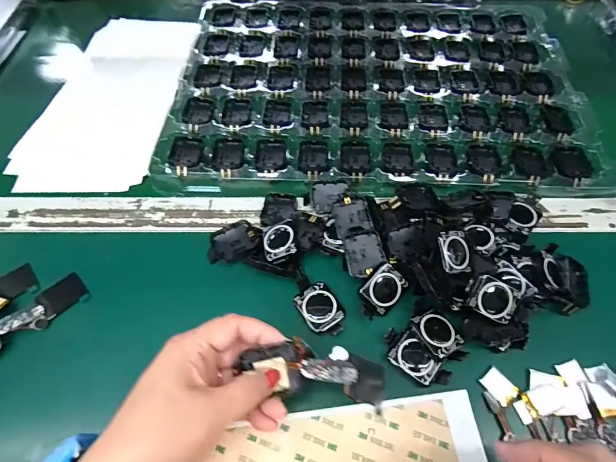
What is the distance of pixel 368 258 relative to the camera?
0.34m

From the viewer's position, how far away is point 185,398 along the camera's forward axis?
0.21 metres

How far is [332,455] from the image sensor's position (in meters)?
0.28

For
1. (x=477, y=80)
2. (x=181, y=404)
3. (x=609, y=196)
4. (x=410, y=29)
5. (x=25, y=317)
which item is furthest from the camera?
(x=410, y=29)

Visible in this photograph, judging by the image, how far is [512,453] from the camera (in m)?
0.20

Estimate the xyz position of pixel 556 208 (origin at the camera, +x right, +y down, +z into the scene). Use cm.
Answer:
(25.3, -2.3, 37.6)

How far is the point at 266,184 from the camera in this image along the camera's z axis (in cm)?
39.9

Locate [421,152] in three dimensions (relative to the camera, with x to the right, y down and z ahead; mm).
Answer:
(125, -86, 408)

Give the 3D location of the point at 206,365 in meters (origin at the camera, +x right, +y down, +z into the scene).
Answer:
(-0.063, 0.084, 0.241)

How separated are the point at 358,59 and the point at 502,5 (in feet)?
0.85

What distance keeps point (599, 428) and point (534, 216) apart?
183mm

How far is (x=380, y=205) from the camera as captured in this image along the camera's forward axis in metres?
0.37

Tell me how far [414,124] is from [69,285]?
0.39 m

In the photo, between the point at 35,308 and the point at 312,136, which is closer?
the point at 35,308

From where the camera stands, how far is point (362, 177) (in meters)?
0.39

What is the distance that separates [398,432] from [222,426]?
0.14m

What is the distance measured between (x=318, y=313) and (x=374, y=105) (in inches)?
10.28

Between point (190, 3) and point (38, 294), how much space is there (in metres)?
0.46

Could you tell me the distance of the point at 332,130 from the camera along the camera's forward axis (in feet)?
1.40

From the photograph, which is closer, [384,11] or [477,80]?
[477,80]

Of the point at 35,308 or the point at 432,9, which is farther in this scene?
the point at 432,9

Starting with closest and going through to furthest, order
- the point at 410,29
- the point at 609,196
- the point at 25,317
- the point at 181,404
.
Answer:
the point at 181,404
the point at 25,317
the point at 609,196
the point at 410,29

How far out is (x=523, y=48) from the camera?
0.50m
